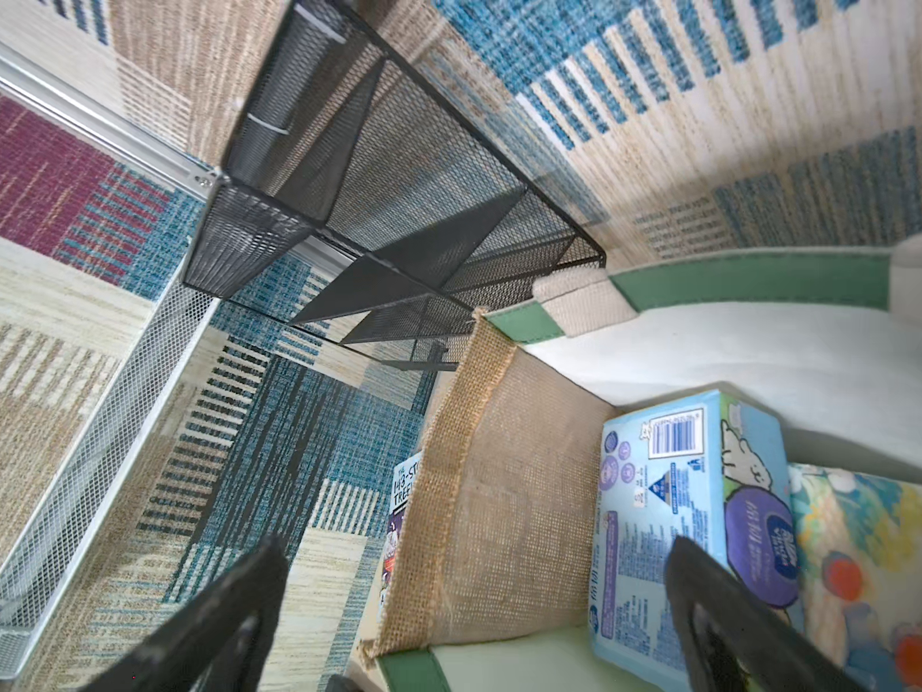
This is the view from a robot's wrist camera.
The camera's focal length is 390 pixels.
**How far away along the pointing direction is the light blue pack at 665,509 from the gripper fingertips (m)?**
Close to 0.098 metres.

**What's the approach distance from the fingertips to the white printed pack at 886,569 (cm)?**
Close to 5.4 centimetres.

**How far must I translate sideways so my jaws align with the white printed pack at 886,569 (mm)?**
Best guess: 185 millimetres to the right.

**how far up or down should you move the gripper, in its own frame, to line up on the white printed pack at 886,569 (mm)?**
Move 76 millimetres down.

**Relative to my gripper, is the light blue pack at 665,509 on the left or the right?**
Right, as far as I can tell.

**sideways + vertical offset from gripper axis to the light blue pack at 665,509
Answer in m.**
You'd move 0.107 metres to the right and 0.091 metres down.

